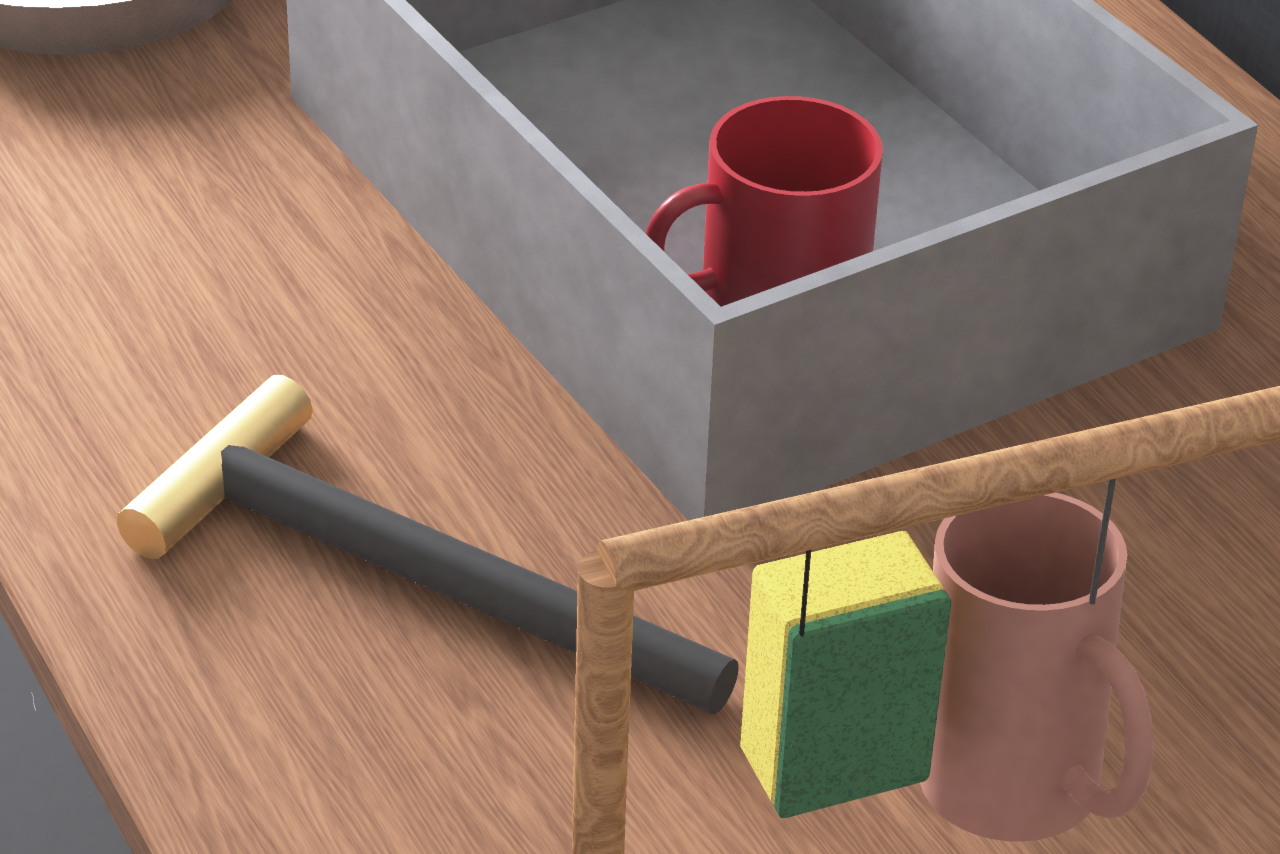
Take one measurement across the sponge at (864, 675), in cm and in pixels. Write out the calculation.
Physical size ≈ 6.7 cm
Endpoints: (746, 667), (941, 681)
Apparent size = √((941 − 746)² + (681 − 667)²) = 196 px
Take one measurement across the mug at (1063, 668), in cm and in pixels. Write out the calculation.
Physical size ≈ 7.1 cm
Endpoints: (944, 661), (1136, 673)
Apparent size = √((1136 − 944)² + (673 − 661)²) = 192 px
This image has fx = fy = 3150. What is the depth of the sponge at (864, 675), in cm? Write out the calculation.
Distance from the camera = focal length × physical size / apparent size = 3150 × 6.7 / 196 = 107.7 cm
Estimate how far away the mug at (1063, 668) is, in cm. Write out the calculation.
Distance from the camera = focal length × physical size / apparent size = 3150 × 7.1 / 192 = 116.5 cm
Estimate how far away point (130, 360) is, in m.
1.490
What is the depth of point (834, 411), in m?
1.406
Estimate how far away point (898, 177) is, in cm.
161.7
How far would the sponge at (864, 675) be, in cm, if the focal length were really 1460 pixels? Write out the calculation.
Distance from the camera = focal length × physical size / apparent size = 1460 × 6.7 / 196 = 49.9 cm
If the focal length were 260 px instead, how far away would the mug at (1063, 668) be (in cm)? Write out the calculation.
Distance from the camera = focal length × physical size / apparent size = 260 × 7.1 / 192 = 9.6 cm
